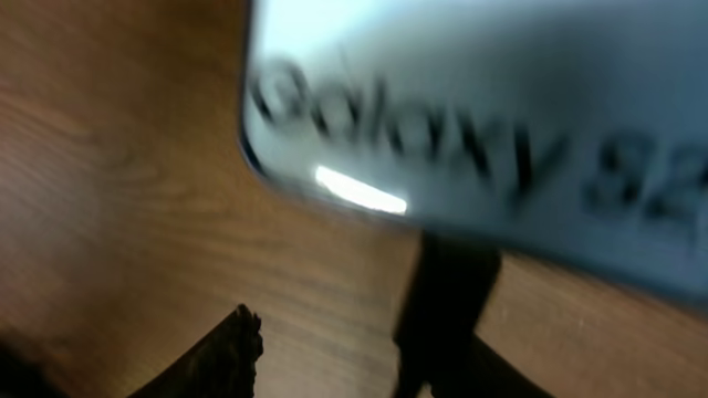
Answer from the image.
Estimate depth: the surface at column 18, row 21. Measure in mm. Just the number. 304
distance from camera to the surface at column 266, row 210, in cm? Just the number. 25.4
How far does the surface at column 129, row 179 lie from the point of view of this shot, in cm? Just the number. 28.0
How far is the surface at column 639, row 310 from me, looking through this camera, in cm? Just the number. 20.4
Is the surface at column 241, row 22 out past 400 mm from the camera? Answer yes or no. no
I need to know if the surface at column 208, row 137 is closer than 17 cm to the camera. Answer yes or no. no
